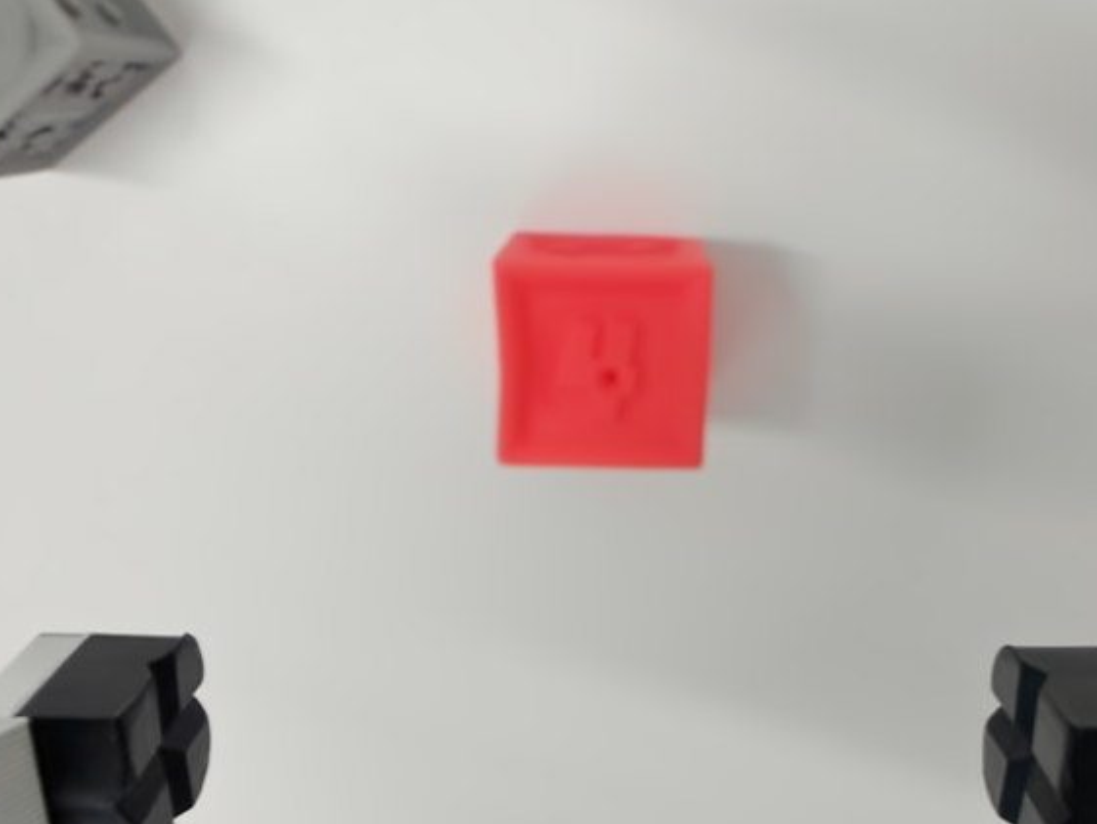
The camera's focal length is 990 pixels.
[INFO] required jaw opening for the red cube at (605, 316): 52 mm
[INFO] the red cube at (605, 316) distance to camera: 249 mm
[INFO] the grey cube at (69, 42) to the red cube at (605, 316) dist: 136 mm
